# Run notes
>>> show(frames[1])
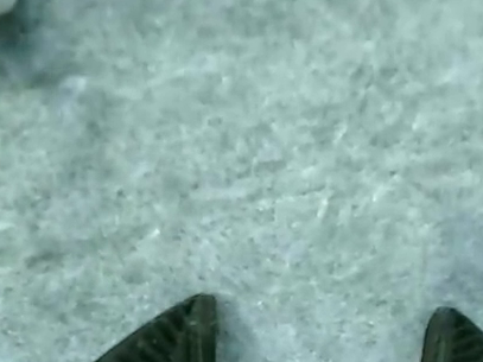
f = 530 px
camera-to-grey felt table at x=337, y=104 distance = 10.6 centimetres
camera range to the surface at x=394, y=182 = 10.8 centimetres
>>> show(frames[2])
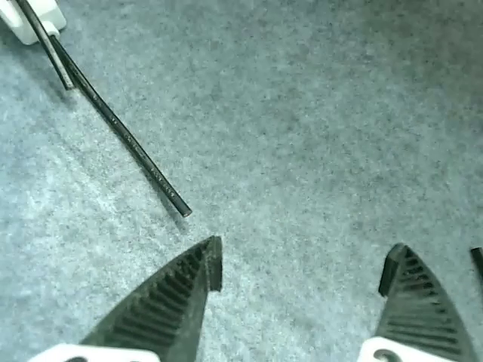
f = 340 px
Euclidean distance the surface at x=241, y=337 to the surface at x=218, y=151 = 9.5 centimetres
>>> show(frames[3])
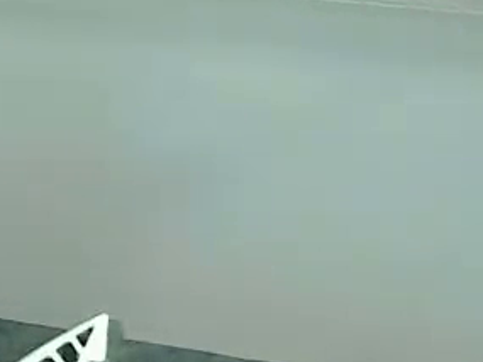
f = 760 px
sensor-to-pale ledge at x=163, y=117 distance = 35.2 centimetres
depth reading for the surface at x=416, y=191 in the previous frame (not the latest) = 18.7 centimetres
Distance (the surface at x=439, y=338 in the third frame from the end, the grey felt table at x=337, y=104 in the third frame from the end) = 5.0 centimetres
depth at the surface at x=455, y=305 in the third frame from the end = 11.2 centimetres
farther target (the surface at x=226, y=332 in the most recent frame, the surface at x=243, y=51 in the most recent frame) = the surface at x=226, y=332 in the most recent frame
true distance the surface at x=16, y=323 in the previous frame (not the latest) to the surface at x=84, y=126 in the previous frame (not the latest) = 10.1 centimetres
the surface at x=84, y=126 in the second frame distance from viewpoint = 18.6 centimetres
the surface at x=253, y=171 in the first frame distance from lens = 11.0 centimetres
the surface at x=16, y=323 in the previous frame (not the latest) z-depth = 15.6 centimetres
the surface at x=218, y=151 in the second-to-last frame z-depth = 18.7 centimetres
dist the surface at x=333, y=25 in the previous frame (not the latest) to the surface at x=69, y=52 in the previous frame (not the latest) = 16.0 centimetres
